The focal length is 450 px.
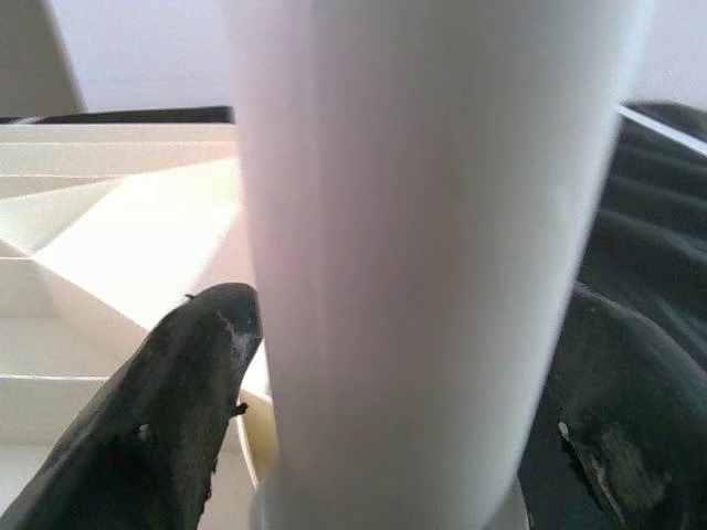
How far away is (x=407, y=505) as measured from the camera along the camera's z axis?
0.204ft

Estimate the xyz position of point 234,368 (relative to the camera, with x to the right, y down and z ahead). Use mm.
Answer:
(-20, 18, 73)

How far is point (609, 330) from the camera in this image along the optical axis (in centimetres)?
6.9

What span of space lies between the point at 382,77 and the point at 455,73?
10 mm

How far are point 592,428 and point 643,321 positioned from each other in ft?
0.062

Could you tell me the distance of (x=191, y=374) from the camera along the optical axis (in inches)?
2.81

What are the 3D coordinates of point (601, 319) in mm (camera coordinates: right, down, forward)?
(39, 10, 71)

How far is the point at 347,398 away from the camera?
6.4 centimetres

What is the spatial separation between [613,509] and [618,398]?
17 millimetres

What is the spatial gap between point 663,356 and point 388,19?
60mm

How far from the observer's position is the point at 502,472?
69mm

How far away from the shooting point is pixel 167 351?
0.064 m

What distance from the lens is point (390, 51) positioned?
61 mm

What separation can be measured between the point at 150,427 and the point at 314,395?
0.074 feet

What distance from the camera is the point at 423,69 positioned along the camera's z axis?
2.41 inches

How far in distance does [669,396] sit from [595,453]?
0.67 inches

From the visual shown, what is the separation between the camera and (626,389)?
0.065 metres

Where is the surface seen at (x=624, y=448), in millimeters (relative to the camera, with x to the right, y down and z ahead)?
(40, 28, 65)
